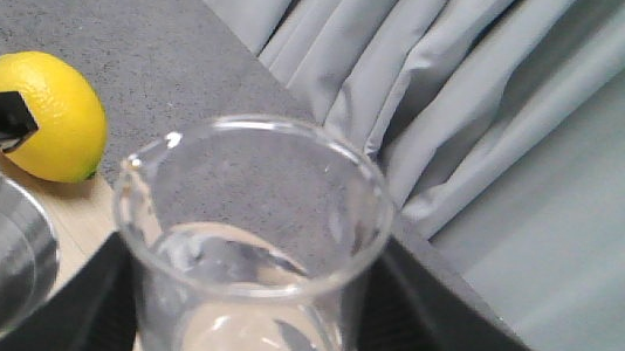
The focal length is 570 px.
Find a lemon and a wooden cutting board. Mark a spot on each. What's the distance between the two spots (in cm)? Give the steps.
Lemon: at (64, 151), depth ≈ 32.4 cm
Wooden cutting board: at (80, 207), depth ≈ 35.4 cm
Difference in the image plane ≈ 3.6 cm
Depth difference = 35.4 − 32.4 = 3.0 cm
Straight-line distance = √(difference in the image plane² + depth difference²) = √(3.6² + 3.0²) = 4.7 cm
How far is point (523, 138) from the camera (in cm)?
52.7
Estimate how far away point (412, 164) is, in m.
0.592
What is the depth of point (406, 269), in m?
0.096
